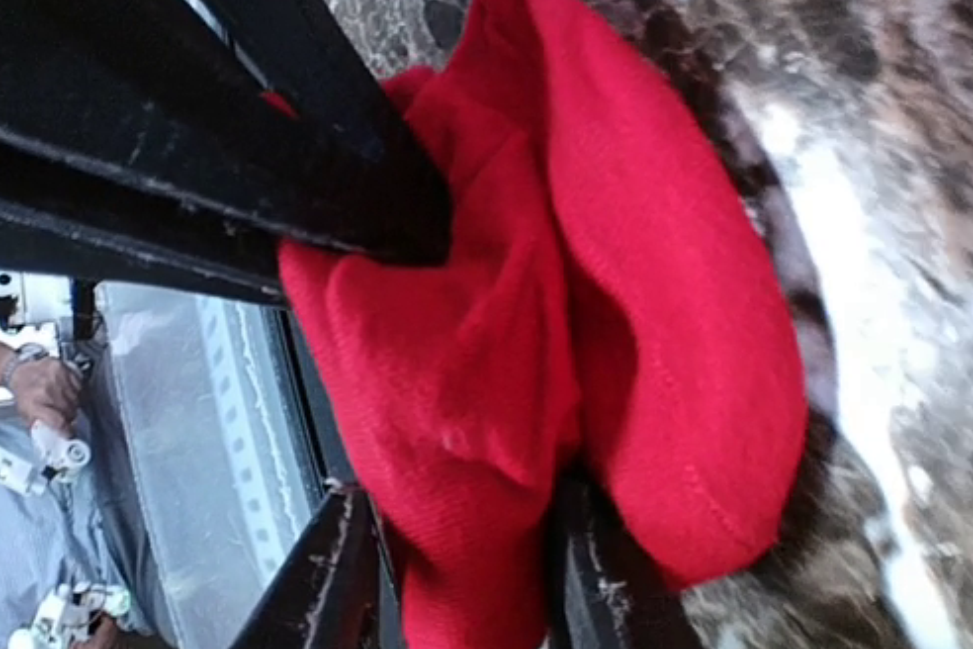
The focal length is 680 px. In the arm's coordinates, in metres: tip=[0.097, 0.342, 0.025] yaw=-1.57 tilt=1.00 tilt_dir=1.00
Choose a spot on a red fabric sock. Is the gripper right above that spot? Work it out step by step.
Red fabric sock: pixel (602, 323)
Where the gripper would land: (470, 522)
Error right in the picture ≈ 0.011 m
Error up in the picture ≈ 0.026 m
Picture right, in the arm's axes = (cos(yaw), sin(yaw)) = (cos(-1.57), sin(-1.57)) = (0.001, -1.000)
Picture up, in the arm's axes = (-sin(yaw), cos(yaw)) = (1.000, 0.001)
Move = error right * picture right + error up * picture up = 0.011 * (0.001, -1.000) + 0.026 * (1.000, 0.001) = (0.026, -0.011) m
Goal = tip + move = (0.097, 0.342) + (0.026, -0.011) = (0.123, 0.331) m
Distance to move = sqrt(0.026^2 + (-0.011)^2) = 0.028 m
Lined up (within 0.02 m)? 0.028 >= 0.02, so no
